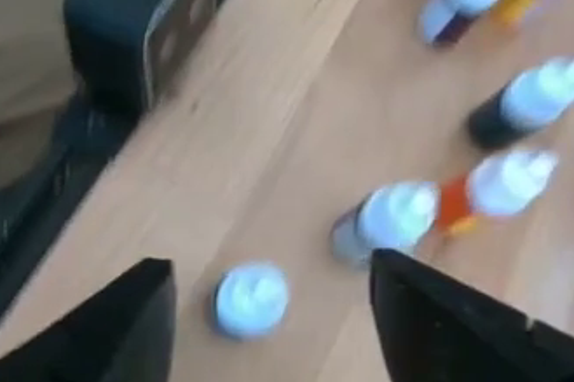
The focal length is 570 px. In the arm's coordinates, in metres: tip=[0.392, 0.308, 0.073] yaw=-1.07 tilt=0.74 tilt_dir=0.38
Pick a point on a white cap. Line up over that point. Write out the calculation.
White cap: at (250, 299)
Going straight down, the gripper lands at: (249, 297)
Error right in the image ~ 0.000 m
Error up in the image ~ 0.000 m
Image right, in the arm's axes = (cos(yaw), sin(yaw)) = (cos(-1.07), sin(-1.07)) = (0.480, -0.877)
Image up, in the arm's axes = (-sin(yaw), cos(yaw)) = (0.877, 0.480)
Move = error right * image right + error up * image up = 0.000 * (0.480, -0.877) + 0.000 * (0.877, 0.480) = (0.000, 0.000) m
Target = tip + move = (0.392, 0.308) + (0.000, 0.000) = (0.392, 0.308) m
Length of the move = sqrt(0.000**2 + 0.000**2) = 0.000 m
Already lined up (within 0.02 m)? 0.000 < 0.02, so yes
